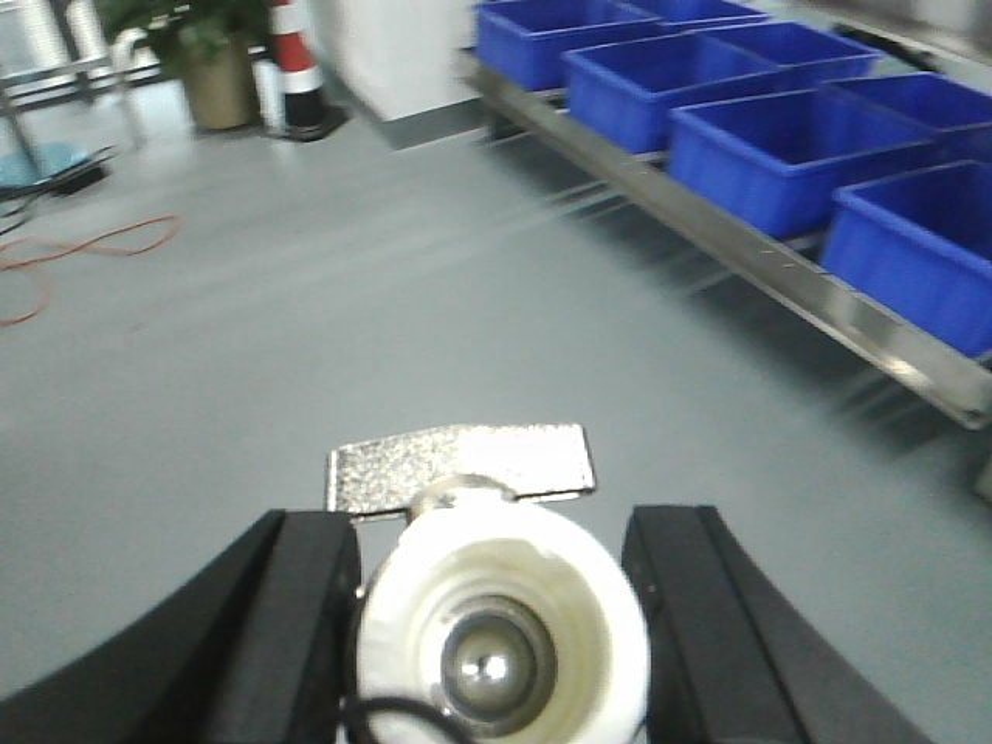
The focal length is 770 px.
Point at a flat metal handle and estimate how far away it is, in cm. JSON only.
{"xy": [461, 462], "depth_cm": 18.4}
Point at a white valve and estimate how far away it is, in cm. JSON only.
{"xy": [493, 578], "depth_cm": 11.4}
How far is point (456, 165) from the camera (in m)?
2.63
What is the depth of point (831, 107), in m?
1.87
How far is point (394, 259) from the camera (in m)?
2.18
